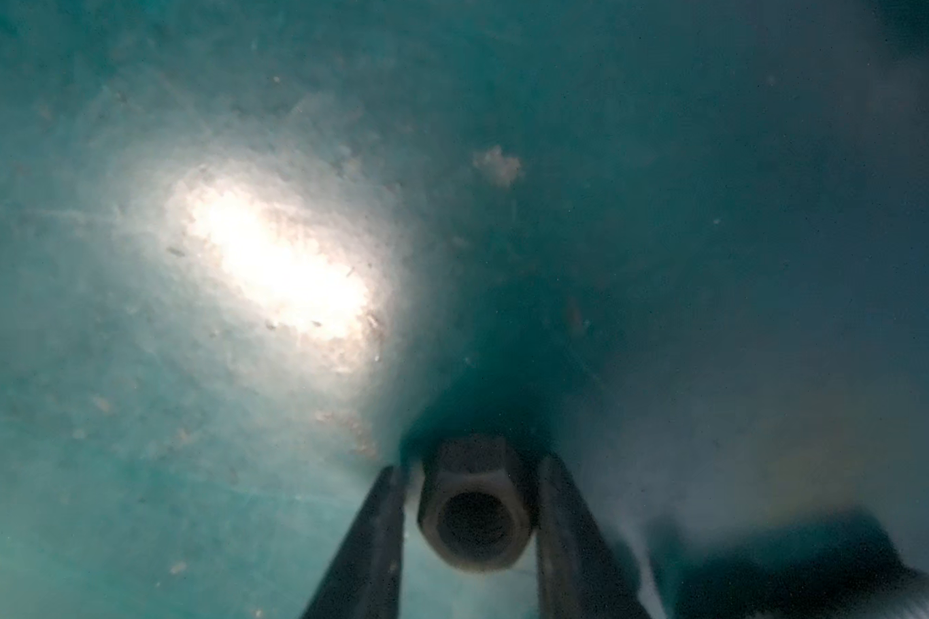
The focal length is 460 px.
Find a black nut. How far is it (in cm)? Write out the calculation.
Location: (477, 495)
Edge pixels: (420, 503), (533, 503)
Apparent size = 533 - 420 = 113 px
Real size ≈ 2.1 cm
Distance = focal length * real size / apparent size = 460 * 2.1 / 113 = 8.5 cm
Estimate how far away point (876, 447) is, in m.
0.09
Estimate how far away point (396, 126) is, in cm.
8.3
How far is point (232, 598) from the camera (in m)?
0.11
